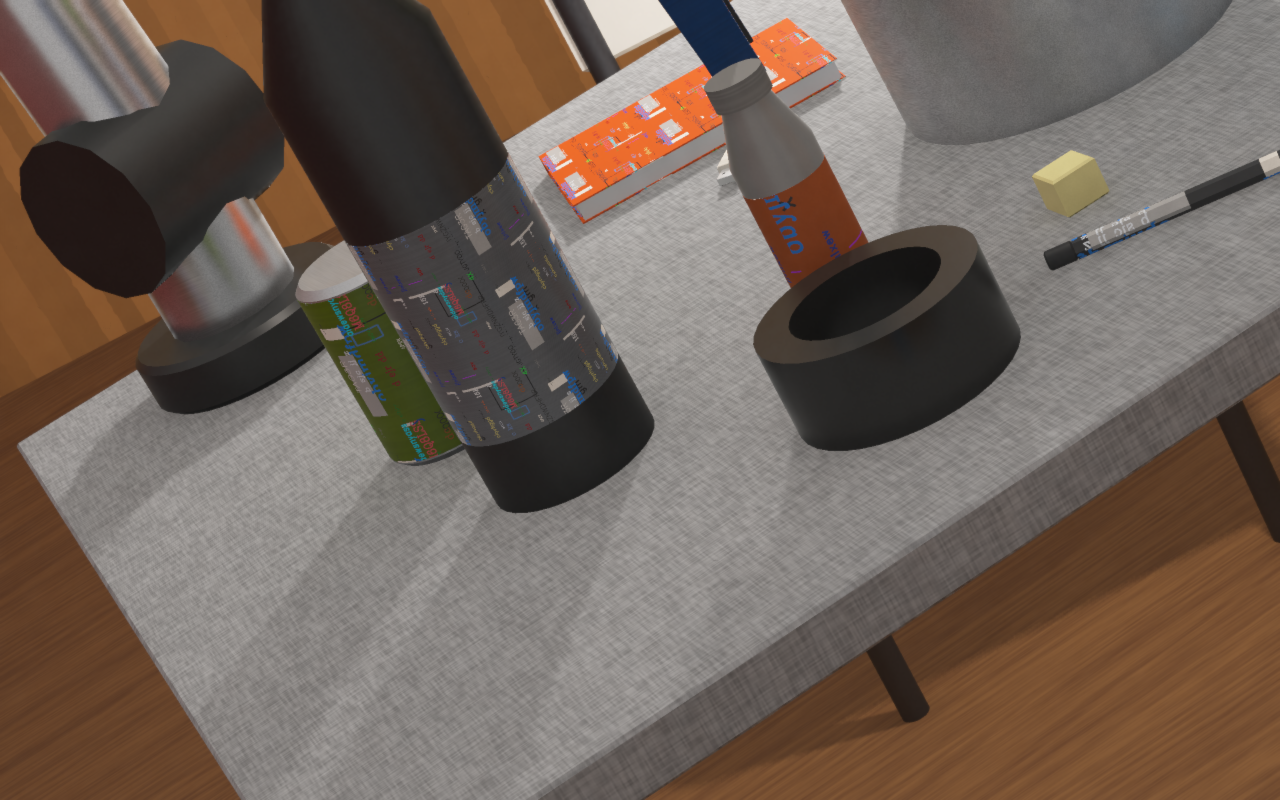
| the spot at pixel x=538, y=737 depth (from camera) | 1.31 metres |
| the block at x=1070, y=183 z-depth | 1.51 metres |
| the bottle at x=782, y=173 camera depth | 1.48 metres |
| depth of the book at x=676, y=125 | 1.87 metres |
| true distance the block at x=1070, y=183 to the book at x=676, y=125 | 0.41 metres |
